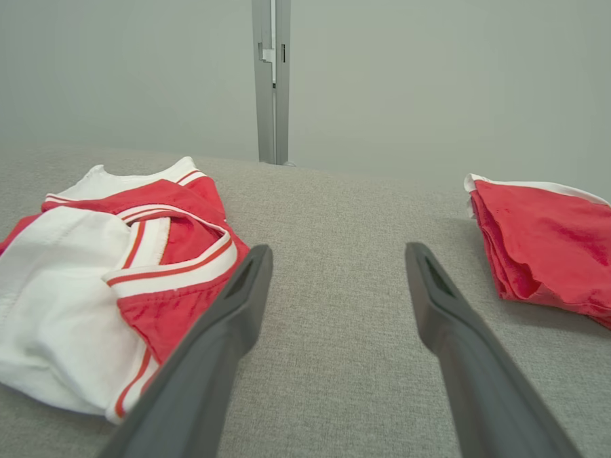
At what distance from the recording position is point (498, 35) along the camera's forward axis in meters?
0.62

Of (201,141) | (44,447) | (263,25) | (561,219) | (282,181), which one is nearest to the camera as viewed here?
(44,447)

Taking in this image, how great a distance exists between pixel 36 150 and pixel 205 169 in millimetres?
269

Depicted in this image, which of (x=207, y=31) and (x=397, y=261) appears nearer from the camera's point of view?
(x=397, y=261)

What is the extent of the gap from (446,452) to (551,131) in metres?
0.77

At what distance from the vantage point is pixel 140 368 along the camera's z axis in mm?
169

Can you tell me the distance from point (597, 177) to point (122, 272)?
95.6 centimetres

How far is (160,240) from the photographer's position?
0.690 feet

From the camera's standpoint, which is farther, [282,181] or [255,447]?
[282,181]

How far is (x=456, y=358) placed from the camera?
7.0cm

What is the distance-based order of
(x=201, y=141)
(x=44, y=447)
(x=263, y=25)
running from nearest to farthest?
1. (x=44, y=447)
2. (x=263, y=25)
3. (x=201, y=141)

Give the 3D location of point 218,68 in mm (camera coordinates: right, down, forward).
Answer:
(-189, -353, 743)

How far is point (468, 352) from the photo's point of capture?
0.07m

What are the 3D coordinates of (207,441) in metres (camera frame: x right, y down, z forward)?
(-0.018, 0.039, 0.062)

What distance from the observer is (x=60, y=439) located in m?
0.18

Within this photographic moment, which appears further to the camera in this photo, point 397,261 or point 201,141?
point 201,141

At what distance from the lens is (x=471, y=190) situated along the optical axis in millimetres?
325

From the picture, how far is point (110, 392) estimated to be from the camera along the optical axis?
0.15 metres

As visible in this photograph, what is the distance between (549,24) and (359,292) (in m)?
0.69

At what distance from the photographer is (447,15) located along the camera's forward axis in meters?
0.62

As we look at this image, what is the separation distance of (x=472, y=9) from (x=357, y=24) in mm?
220

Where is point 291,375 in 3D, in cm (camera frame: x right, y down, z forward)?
(-0.8, 9.3, 21.3)

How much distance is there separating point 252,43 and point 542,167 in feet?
2.30
